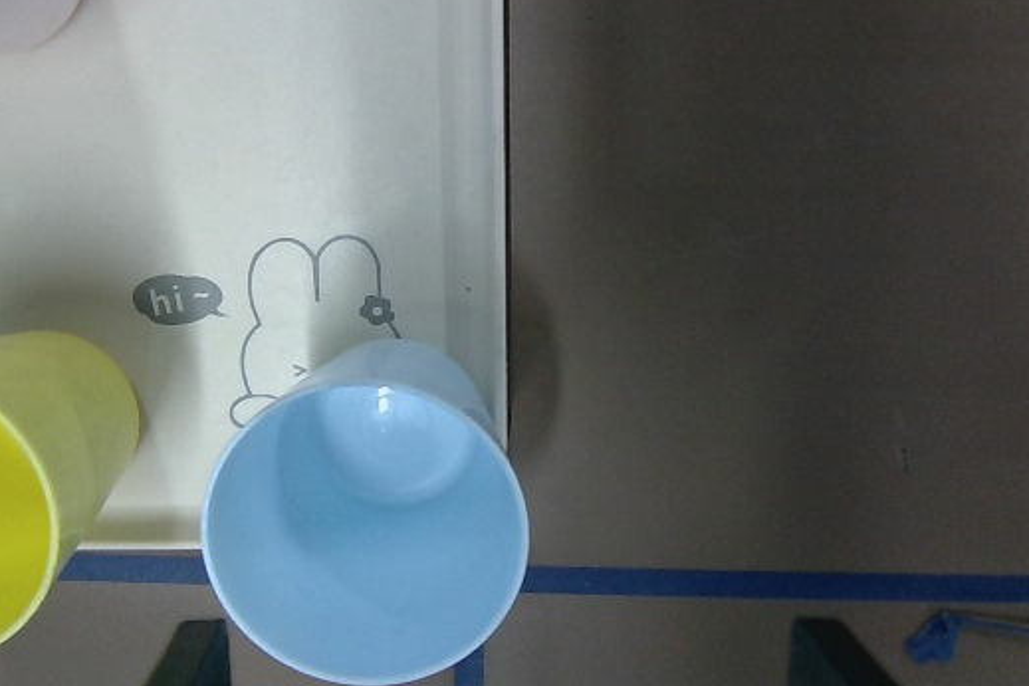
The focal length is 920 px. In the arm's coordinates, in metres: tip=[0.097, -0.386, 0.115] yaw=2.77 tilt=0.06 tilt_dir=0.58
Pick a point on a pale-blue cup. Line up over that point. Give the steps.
Pale-blue cup: pixel (369, 528)
Spot straight below the gripper: (509, 515)
Gap right in the picture ≈ -0.042 m
Gap up in the picture ≈ -0.028 m
Picture right, in the arm's axes = (cos(yaw), sin(yaw)) = (cos(2.77), sin(2.77)) = (-0.932, 0.363)
Picture up, in the arm's axes = (-sin(yaw), cos(yaw)) = (-0.363, -0.932)
Move = gap right × picture right + gap up × picture up = -0.042 × (-0.932, 0.363) + (-0.028) × (-0.363, -0.932) = (0.049, 0.011) m
Target = tip + move = (0.097, -0.386) + (0.049, 0.011) = (0.146, -0.375) m
Length of the move = √(0.049² + 0.011²) = 0.050 m
Lined up before moving (within 0.02 m)? 0.050 ≥ 0.02, so no
